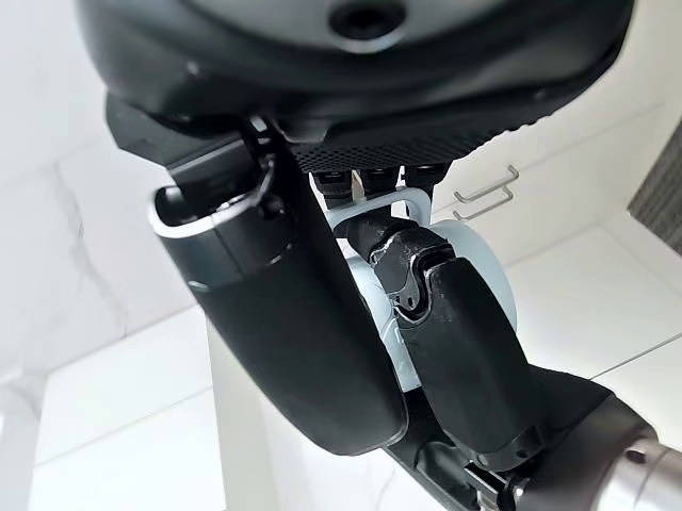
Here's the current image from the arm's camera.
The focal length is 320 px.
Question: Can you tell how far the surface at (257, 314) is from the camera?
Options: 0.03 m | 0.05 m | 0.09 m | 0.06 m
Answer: 0.06 m

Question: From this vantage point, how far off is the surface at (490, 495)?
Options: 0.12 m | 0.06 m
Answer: 0.12 m

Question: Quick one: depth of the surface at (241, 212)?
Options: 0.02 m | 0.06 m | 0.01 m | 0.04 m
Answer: 0.06 m

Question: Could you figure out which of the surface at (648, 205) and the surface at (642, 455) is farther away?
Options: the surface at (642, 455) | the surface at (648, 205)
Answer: the surface at (648, 205)

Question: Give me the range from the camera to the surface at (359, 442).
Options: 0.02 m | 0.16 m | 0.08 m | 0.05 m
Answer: 0.08 m

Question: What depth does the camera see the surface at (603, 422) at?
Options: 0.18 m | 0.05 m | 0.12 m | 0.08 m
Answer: 0.12 m

